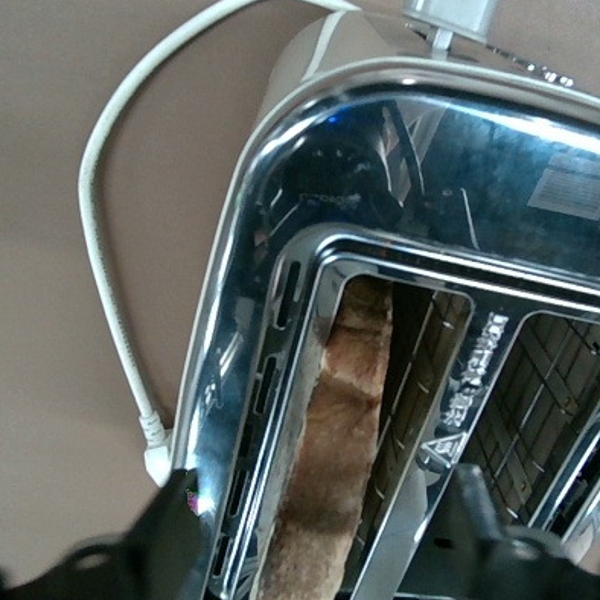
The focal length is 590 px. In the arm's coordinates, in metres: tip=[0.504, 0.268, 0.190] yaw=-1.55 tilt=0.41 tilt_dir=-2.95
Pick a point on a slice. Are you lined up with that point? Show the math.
Slice: pixel (331, 462)
Going straight down, the gripper lands at: (328, 491)
Error right in the picture ≈ 0.002 m
Error up in the picture ≈ 0.027 m
Picture right, in the arm's axes = (cos(yaw), sin(yaw)) = (cos(-1.55), sin(-1.55)) = (0.021, -1.000)
Picture up, in the arm's axes = (-sin(yaw), cos(yaw)) = (1.000, 0.021)
Move = error right · picture right + error up · picture up = 0.002 · (0.021, -1.000) + 0.027 · (1.000, 0.021) = (0.027, -0.001) m
Goal = tip + move = (0.504, 0.268) + (0.027, -0.001) = (0.531, 0.267) m
Length of the move = √(0.027² + (-0.001)²) = 0.027 m
Lined up (within 0.02 m)? 0.027 ≥ 0.02, so no
